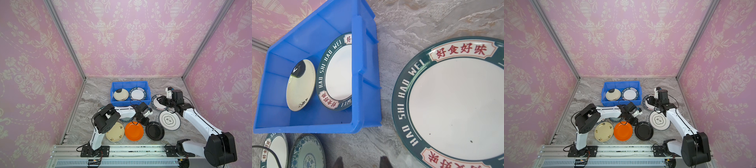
Q1. Would the jaws have to travel up or down in the wrist-cam image to be aimed directly at the teal patterned plate seen at x=307, y=166?
A1. down

Q2. Operator check: the teal patterned plate seen at x=307, y=166 left or right of TCP?
A2. left

